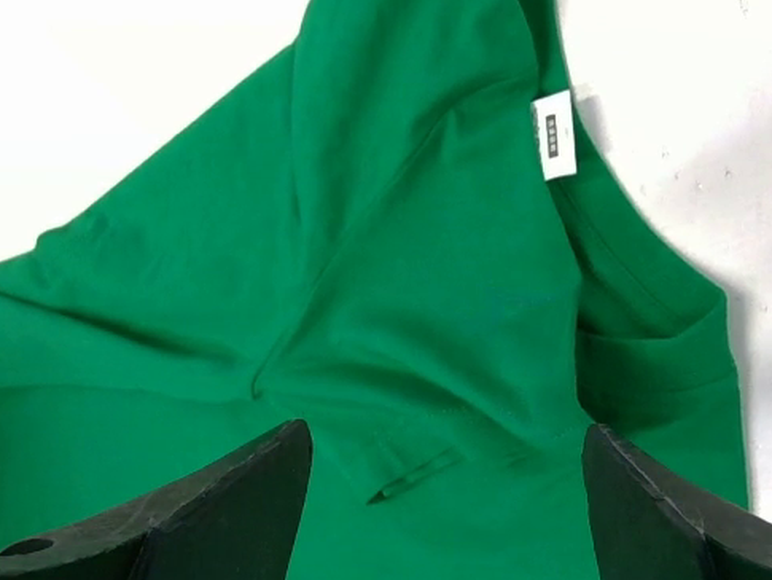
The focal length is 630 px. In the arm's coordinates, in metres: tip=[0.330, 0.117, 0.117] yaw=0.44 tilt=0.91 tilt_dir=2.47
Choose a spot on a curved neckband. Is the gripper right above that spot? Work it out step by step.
Curved neckband: at (637, 292)
Going straight down, the gripper lands at: (588, 388)
Error right in the picture ≈ 0.018 m
Error up in the picture ≈ 0.036 m
Picture right, in the arm's axes = (cos(yaw), sin(yaw)) = (cos(0.44), sin(0.44)) = (0.905, 0.426)
Picture up, in the arm's axes = (-sin(yaw), cos(yaw)) = (-0.426, 0.905)
Move = error right * picture right + error up * picture up = 0.018 * (0.905, 0.426) + 0.036 * (-0.426, 0.905) = (0.001, 0.040) m
Target = tip + move = (0.330, 0.117) + (0.001, 0.040) = (0.331, 0.157) m
Length of the move = sqrt(0.001^2 + 0.040^2) = 0.040 m
Lined up (within 0.02 m)? 0.040 >= 0.02, so no
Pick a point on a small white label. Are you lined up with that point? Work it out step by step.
Small white label: at (554, 136)
Going straight down, the gripper lands at: (588, 388)
Error right in the picture ≈ -0.011 m
Error up in the picture ≈ 0.092 m
Picture right, in the arm's axes = (cos(yaw), sin(yaw)) = (cos(0.44), sin(0.44)) = (0.905, 0.426)
Picture up, in the arm's axes = (-sin(yaw), cos(yaw)) = (-0.426, 0.905)
Move = error right * picture right + error up * picture up = -0.011 * (0.905, 0.426) + 0.092 * (-0.426, 0.905) = (-0.049, 0.079) m
Target = tip + move = (0.330, 0.117) + (-0.049, 0.079) = (0.281, 0.196) m
Length of the move = sqrt((-0.049)^2 + 0.079^2) = 0.093 m
Lined up (within 0.02 m)? 0.093 >= 0.02, so no
